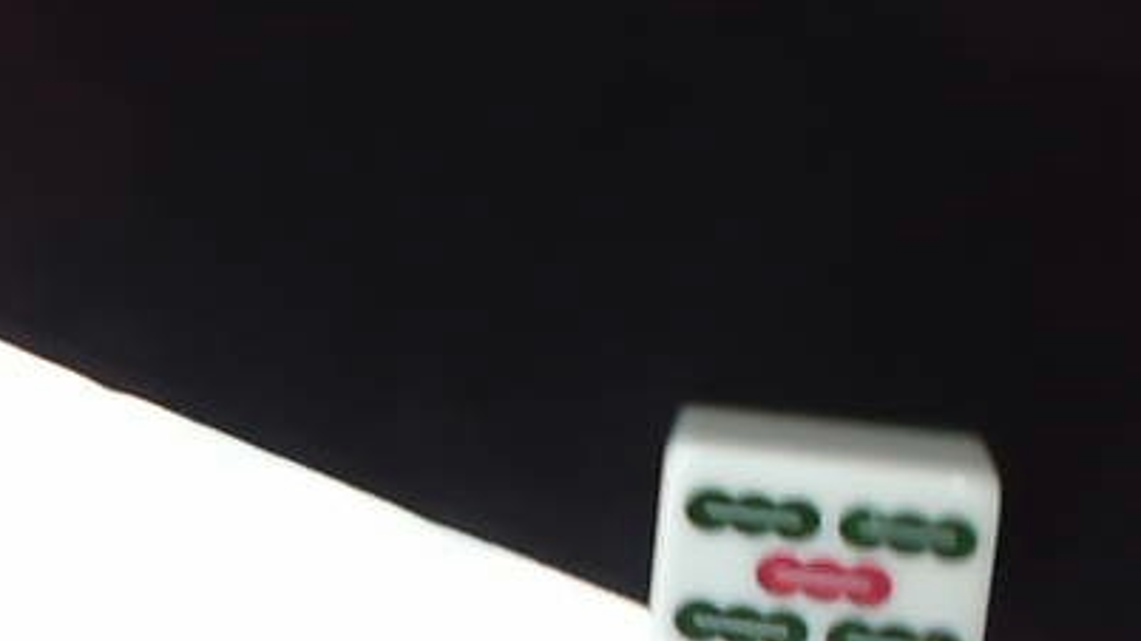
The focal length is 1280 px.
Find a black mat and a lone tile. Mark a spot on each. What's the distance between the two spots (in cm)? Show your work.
Black mat: pixel (333, 9), depth ≈ 18.8 cm
Lone tile: pixel (827, 560), depth ≈ 17.0 cm
Difference in the image plane ≈ 10.3 cm
Depth difference = 18.8 − 17.0 = 1.8 cm
Distance = √(difference in the image plane² + depth difference²) = √(10.3² + 1.8²) = 10.5 cm
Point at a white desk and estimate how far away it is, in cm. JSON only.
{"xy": [188, 633], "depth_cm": 20.8}
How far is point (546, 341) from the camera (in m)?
0.192
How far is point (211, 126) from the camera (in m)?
0.192
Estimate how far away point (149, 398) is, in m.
0.201
